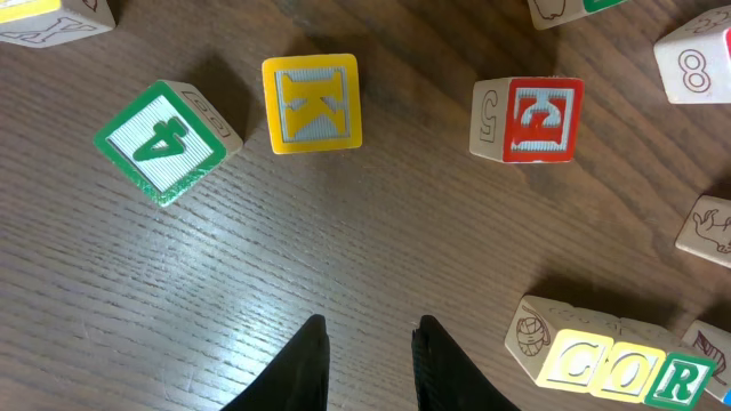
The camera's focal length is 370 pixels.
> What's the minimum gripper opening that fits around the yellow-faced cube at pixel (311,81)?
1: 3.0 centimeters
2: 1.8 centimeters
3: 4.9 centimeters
1
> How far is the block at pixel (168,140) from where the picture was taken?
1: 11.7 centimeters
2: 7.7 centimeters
1
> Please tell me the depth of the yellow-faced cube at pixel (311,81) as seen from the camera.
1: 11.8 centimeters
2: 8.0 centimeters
1
